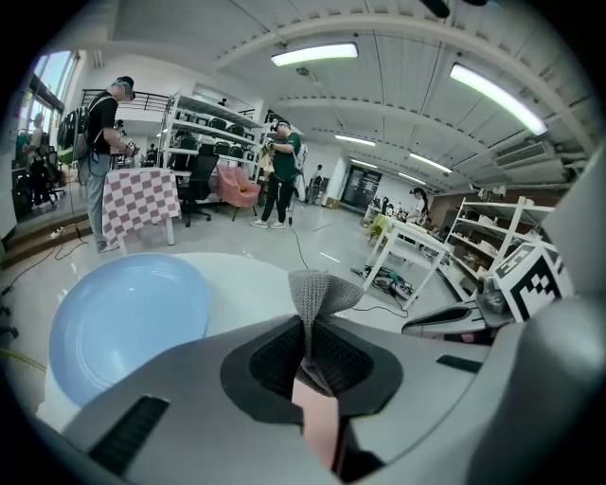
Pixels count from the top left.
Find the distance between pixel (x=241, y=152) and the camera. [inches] 95.1in
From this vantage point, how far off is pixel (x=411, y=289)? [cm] 149.5cm
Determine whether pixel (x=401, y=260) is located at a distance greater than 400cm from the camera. no
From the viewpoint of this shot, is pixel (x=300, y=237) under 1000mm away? no
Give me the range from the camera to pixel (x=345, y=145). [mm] 4380mm
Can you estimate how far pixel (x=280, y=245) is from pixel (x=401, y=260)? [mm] 2394mm
